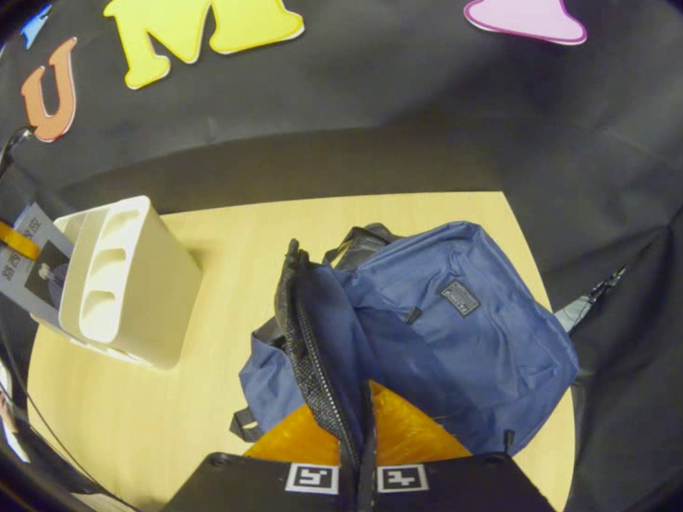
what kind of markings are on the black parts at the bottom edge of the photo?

they have square black and white tag markers on them.

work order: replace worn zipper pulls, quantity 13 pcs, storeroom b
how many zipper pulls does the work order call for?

13 pcs

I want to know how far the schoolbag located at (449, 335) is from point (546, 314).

Estimated: 13.5 cm.

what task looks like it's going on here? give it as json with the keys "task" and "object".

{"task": "handling or opening a bag with a gripper", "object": "blue backpack"}

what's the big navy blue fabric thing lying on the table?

it's a navy blue backpack.

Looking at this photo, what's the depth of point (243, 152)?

It's 49.0 cm away.

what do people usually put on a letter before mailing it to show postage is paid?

a stamp

